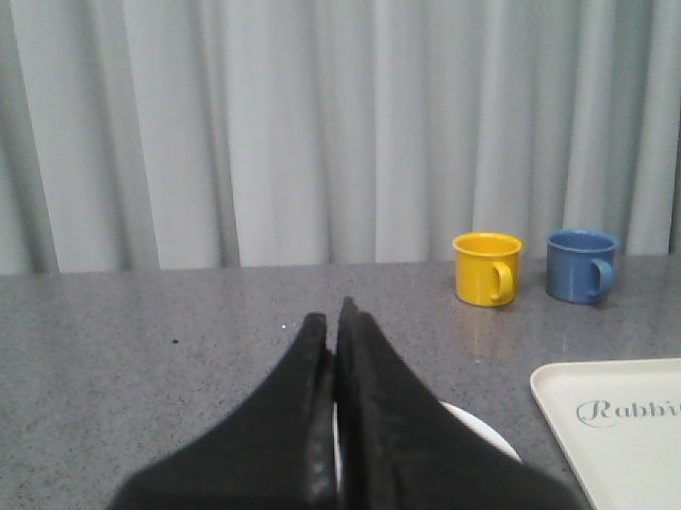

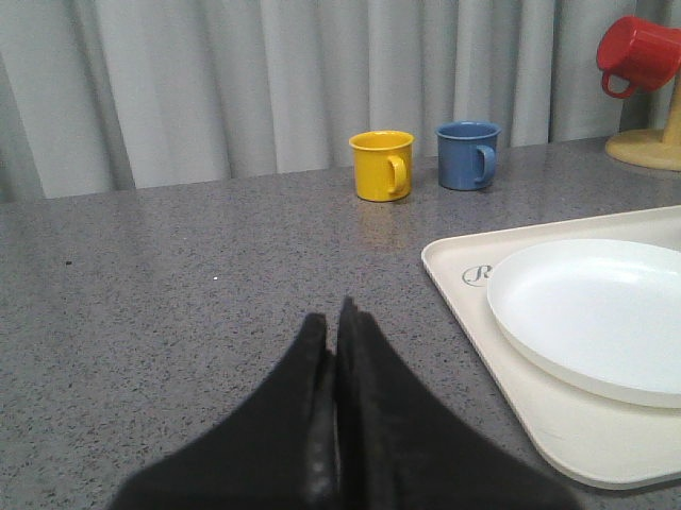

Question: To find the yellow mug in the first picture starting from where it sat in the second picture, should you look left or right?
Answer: Right

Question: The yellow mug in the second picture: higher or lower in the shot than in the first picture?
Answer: Higher

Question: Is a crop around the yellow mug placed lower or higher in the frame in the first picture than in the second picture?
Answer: Lower

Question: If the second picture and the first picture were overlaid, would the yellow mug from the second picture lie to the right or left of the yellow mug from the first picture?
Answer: Left

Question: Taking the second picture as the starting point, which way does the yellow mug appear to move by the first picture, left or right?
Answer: Right

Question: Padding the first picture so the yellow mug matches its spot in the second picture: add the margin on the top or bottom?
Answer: Bottom

